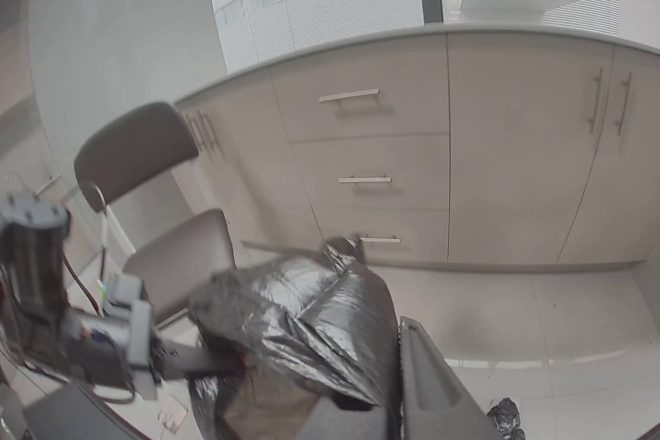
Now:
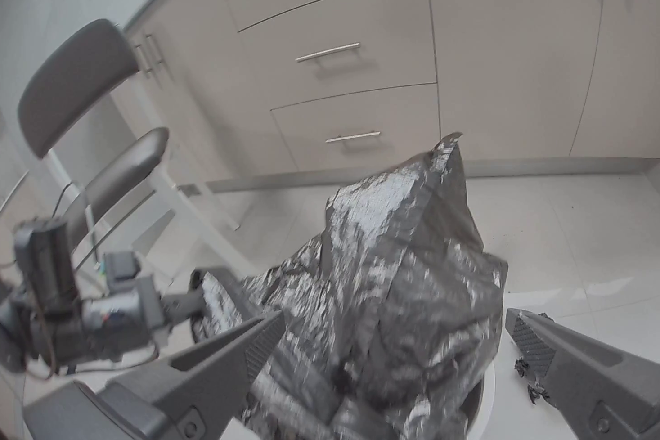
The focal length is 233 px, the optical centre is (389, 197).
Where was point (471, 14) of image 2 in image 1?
[482, 164]
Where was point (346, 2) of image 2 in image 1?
[383, 143]
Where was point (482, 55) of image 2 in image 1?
[488, 193]
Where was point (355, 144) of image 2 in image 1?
[379, 242]
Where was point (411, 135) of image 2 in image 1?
[425, 242]
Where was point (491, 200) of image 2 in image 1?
[486, 295]
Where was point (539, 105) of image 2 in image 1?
[531, 229]
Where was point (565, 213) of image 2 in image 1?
[547, 310]
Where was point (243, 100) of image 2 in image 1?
[288, 193]
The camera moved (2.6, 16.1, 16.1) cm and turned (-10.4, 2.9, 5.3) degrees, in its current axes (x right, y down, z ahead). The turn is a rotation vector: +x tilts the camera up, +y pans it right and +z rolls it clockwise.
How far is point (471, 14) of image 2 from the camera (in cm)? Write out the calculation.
Match in image 1: (482, 164)
Lens distortion: too large to triangulate
Depth by eye ≈ 37.3 cm
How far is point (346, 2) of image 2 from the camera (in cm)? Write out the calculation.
Match in image 1: (383, 143)
Lens distortion: too large to triangulate
Depth by eye ≈ 38.4 cm
